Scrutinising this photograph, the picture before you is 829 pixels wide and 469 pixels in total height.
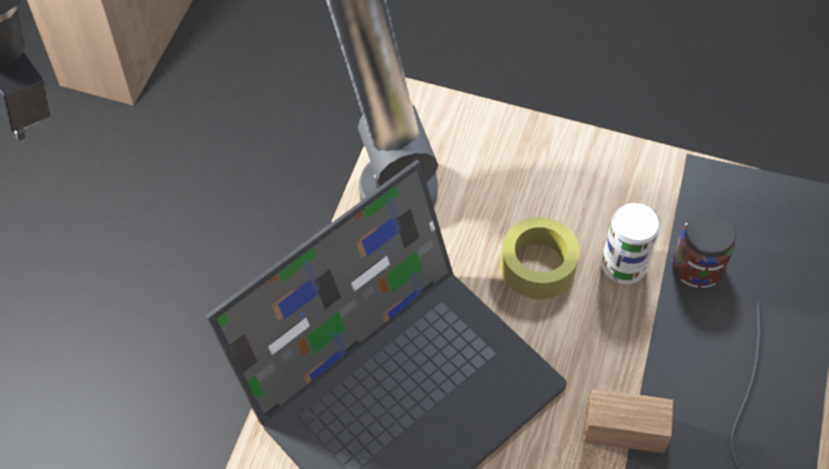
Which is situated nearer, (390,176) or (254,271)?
(390,176)

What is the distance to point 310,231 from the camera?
8.448 feet

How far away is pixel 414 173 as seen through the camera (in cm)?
166.0

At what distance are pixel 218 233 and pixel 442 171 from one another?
2.639ft

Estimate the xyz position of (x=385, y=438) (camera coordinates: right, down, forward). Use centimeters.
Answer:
(-3.9, 27.3, 166.5)

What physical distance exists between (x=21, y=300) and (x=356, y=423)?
3.550 ft

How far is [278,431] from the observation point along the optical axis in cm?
167.1

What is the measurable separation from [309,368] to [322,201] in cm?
96.0

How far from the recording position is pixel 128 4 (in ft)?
8.46

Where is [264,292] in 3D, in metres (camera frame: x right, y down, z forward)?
(-0.190, 0.074, 1.574)

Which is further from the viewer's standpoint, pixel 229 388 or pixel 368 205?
pixel 229 388

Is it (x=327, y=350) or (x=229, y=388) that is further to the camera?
(x=229, y=388)

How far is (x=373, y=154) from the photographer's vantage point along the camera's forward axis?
5.735 feet

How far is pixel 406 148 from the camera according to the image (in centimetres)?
172.5

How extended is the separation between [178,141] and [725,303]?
1353mm

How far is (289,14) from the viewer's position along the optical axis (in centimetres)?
288.8

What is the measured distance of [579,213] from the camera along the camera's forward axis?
187.0 centimetres

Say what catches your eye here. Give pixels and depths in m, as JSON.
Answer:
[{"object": "jar", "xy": [704, 249], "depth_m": 1.722}]
